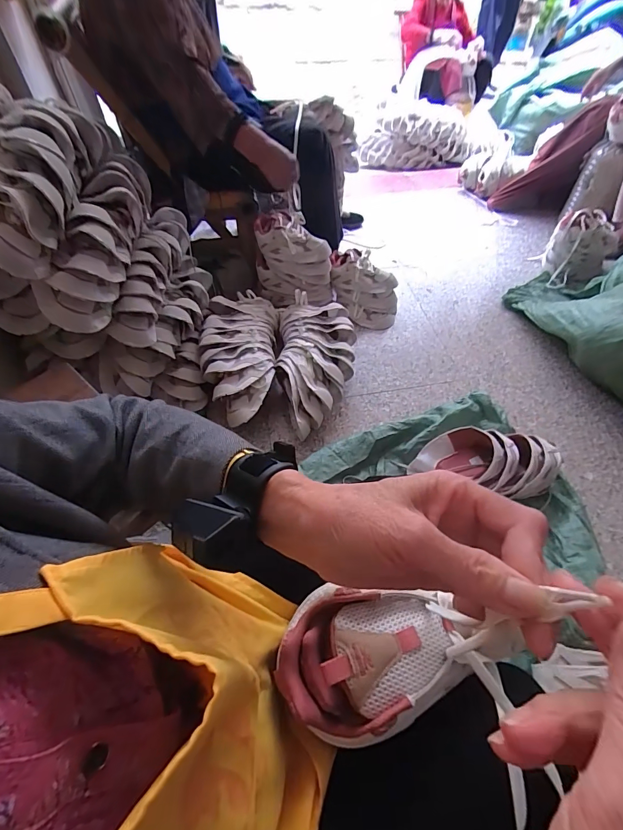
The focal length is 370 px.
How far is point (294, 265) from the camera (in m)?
0.964
